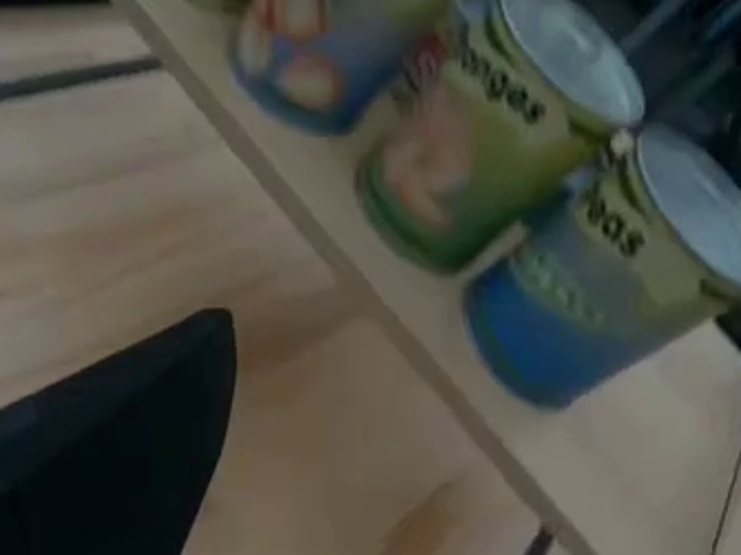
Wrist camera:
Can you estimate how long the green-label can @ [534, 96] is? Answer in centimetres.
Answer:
About 11.8cm.
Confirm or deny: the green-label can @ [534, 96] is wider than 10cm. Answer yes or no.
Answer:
No.
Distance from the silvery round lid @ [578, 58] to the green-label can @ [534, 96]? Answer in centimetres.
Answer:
About 3.3cm.
